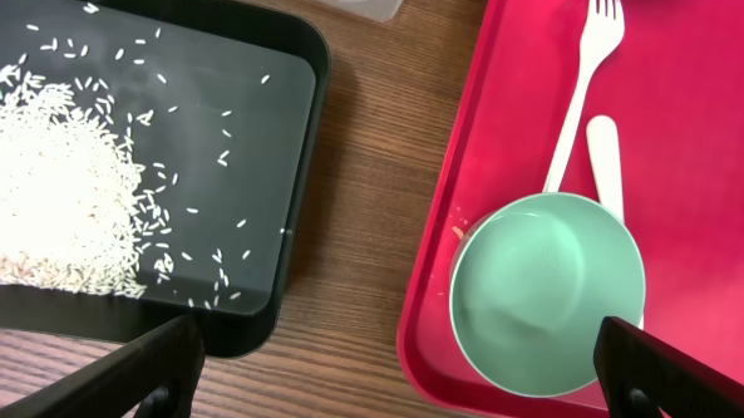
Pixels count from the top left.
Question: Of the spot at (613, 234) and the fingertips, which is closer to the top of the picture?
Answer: The spot at (613, 234) is nearer the top of the picture than the fingertips.

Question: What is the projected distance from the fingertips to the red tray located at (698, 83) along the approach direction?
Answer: The red tray located at (698, 83): 23.0 centimeters.

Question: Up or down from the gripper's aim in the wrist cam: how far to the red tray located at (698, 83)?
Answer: That's 1.4 centimeters up, gripper frame.

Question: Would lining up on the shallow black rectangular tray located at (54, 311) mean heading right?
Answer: No.

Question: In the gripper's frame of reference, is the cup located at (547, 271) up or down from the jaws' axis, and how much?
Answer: The gripper's vertical error to the cup located at (547, 271), expressed in its own frame, is 9.8 centimeters down.

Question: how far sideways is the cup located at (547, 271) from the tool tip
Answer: Approximately 9.9 centimeters to the right.

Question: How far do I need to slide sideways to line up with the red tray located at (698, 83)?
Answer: Approximately 21.6 centimeters to the right.

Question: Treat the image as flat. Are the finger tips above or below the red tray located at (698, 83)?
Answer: The finger tips appear below the red tray located at (698, 83) in the image.

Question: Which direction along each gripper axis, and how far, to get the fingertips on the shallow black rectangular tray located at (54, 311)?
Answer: You'd move 19.0 centimeters to the left, 8.3 centimeters down and 9.8 centimeters forward.

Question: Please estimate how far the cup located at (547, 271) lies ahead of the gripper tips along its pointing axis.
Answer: Looks like 15.4 centimeters.

